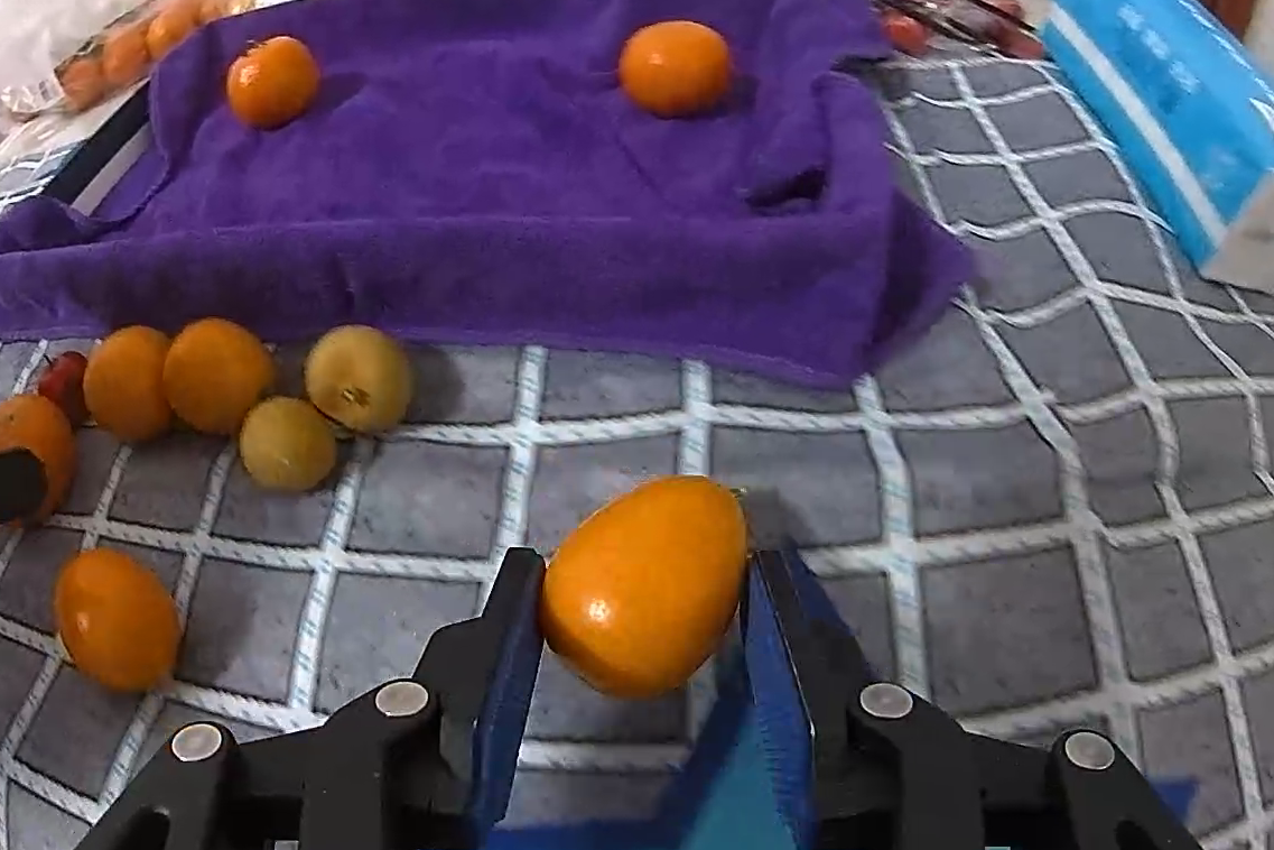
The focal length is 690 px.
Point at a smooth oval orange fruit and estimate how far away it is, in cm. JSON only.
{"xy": [640, 590], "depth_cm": 9.9}
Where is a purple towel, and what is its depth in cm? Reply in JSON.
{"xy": [472, 185], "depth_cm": 21.9}
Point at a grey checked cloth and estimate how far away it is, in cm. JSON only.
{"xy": [1163, 509], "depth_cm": 13.2}
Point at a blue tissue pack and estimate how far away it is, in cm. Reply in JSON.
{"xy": [1156, 79], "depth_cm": 18.3}
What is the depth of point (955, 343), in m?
0.170
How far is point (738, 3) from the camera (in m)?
0.265
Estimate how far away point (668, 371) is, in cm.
16.8
